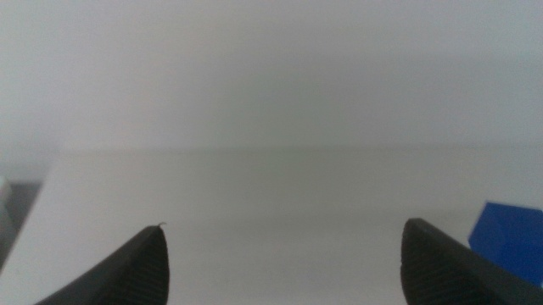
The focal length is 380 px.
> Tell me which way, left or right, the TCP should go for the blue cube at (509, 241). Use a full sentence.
To bring the tool in line with the blue cube at (509, 241), nudge it right.
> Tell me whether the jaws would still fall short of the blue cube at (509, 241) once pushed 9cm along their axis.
yes
